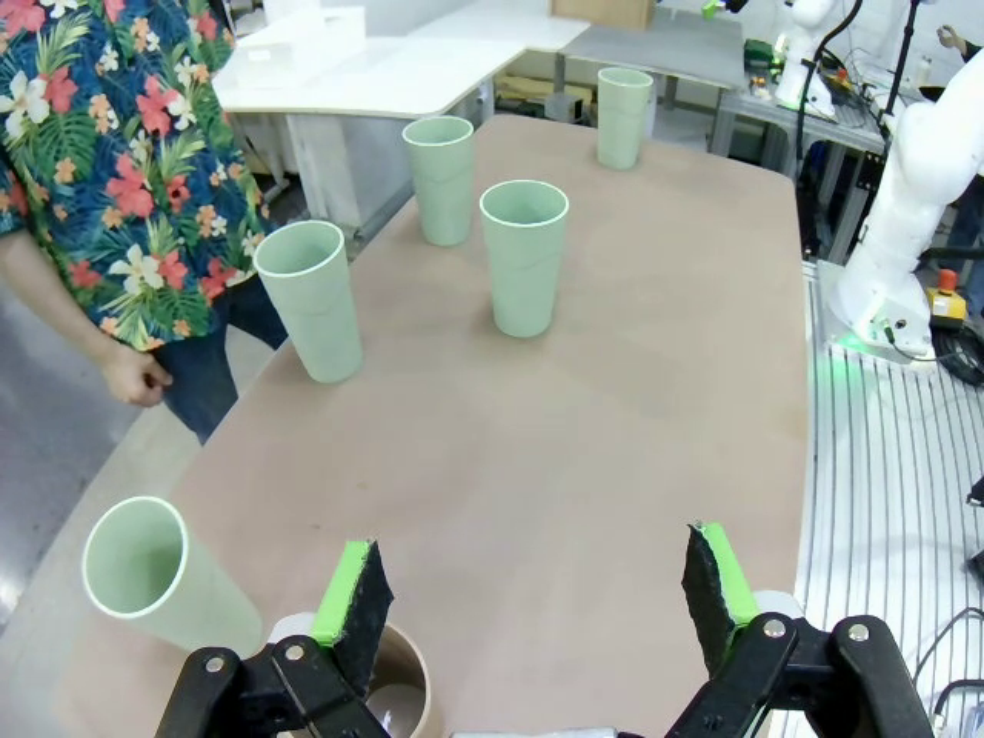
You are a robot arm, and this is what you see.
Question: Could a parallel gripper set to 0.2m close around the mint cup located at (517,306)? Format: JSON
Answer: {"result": true}

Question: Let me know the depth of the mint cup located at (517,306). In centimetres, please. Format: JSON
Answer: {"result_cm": 59.4}

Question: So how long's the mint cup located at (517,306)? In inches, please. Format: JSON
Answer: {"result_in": 6.9}

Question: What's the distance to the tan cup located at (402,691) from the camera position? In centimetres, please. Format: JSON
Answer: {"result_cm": 38.3}

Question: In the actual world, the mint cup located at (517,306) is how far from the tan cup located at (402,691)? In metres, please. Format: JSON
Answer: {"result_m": 0.395}

